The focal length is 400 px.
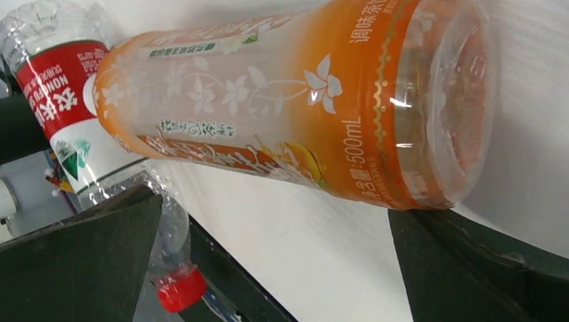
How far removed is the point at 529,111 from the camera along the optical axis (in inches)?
5.08

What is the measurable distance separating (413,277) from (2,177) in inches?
31.59

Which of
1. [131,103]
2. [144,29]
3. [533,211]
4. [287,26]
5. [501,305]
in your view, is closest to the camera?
[501,305]

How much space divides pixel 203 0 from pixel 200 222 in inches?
6.35

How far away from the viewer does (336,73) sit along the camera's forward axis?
0.331 feet

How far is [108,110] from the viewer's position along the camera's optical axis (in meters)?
0.184

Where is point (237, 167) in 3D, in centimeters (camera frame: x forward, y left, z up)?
(14.5, 1.7, -0.2)

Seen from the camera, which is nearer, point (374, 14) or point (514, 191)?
point (374, 14)

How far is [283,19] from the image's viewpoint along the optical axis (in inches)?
4.98

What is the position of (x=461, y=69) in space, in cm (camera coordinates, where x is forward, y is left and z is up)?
(10.3, -4.6, 2.4)

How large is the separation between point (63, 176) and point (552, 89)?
458 mm

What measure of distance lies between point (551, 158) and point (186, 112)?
0.124 metres

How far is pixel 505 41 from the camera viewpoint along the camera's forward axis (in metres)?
0.125

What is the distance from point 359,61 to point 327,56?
0.010m

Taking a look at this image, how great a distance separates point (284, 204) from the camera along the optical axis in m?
0.228

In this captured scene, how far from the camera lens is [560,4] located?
0.370 ft

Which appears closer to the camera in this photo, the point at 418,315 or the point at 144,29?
the point at 418,315

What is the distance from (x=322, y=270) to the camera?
228 mm

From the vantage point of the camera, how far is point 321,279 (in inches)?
9.13

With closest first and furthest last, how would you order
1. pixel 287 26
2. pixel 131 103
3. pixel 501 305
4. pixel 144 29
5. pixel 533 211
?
1. pixel 501 305
2. pixel 287 26
3. pixel 533 211
4. pixel 131 103
5. pixel 144 29

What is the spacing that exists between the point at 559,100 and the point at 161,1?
206 mm

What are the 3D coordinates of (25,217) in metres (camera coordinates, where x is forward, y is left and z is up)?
(0.719, 0.471, -0.102)

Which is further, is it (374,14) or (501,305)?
(374,14)
